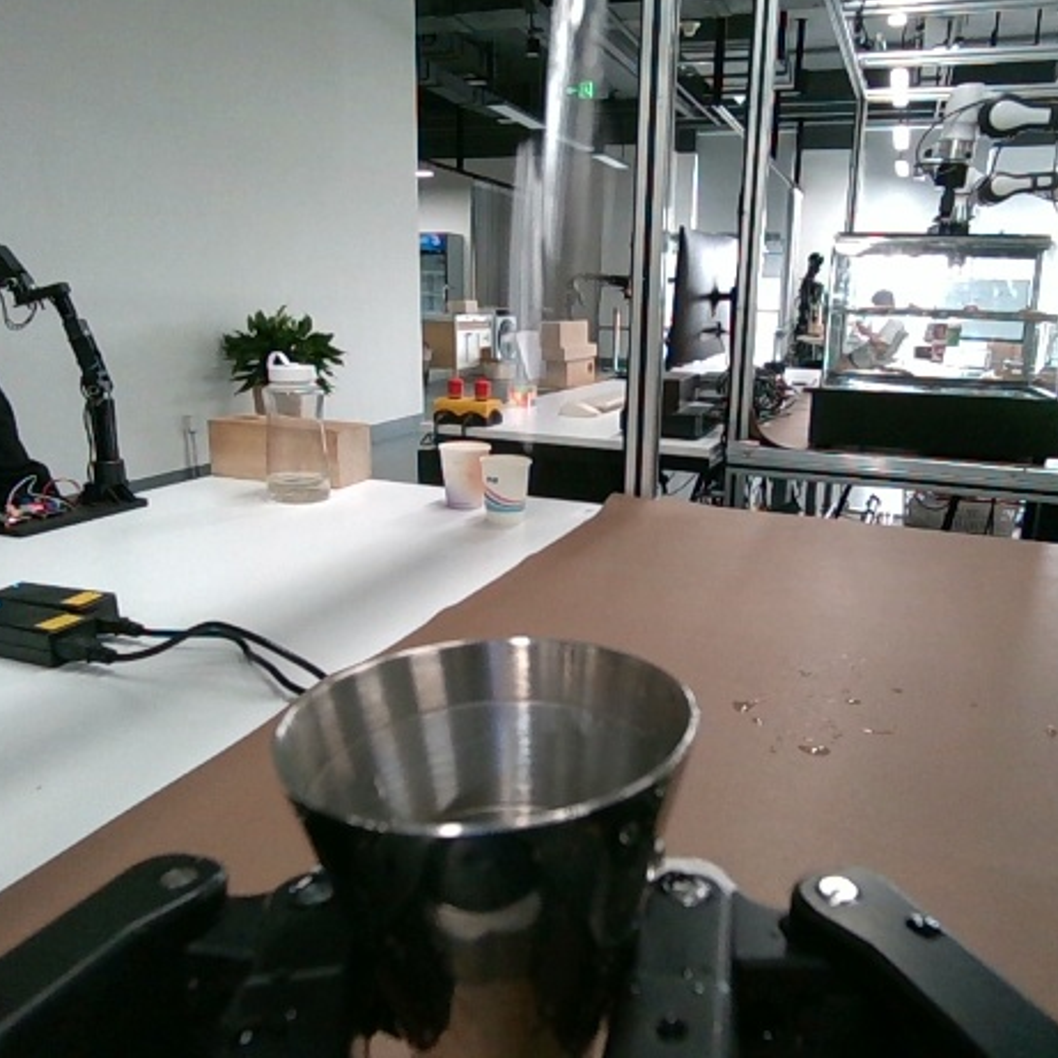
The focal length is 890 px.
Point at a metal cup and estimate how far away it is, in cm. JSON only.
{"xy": [478, 783], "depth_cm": 13.5}
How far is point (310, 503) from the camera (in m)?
1.28
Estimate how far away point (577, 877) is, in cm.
9.4
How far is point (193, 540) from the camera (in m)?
1.07
